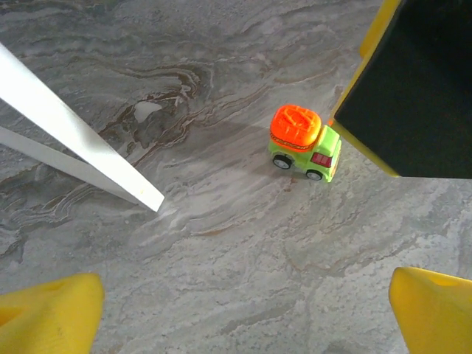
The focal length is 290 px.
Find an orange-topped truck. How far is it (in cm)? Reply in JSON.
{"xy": [305, 144], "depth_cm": 17.2}
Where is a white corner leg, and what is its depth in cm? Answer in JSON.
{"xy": [41, 106], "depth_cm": 9.2}
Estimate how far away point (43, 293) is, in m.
0.076
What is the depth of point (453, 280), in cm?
7.7
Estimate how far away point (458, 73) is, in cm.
7.1
